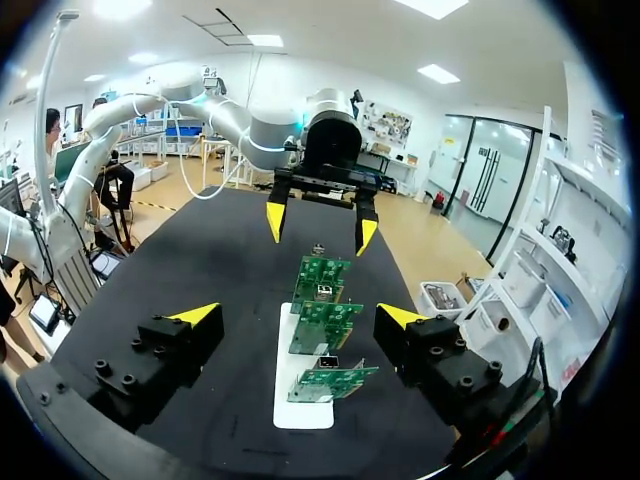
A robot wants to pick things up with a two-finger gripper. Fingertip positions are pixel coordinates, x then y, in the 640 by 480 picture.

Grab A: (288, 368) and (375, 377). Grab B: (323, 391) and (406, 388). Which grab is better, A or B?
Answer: A

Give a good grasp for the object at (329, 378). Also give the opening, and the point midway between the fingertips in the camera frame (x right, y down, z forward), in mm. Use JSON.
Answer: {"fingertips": [[286, 374], [375, 374]], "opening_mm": 86, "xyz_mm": [25, 131, 160]}

